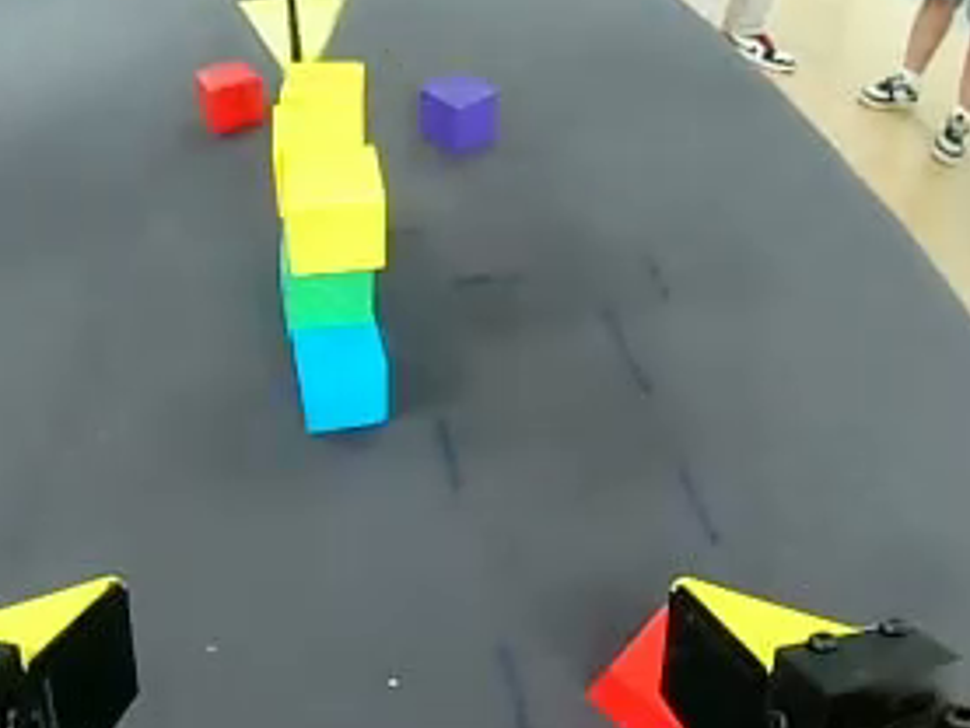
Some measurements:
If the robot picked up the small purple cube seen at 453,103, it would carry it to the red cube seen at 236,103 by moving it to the left in the frame.
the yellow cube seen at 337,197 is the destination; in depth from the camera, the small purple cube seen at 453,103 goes closer
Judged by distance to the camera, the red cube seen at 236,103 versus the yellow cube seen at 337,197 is farther.
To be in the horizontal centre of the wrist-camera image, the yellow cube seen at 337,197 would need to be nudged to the right.
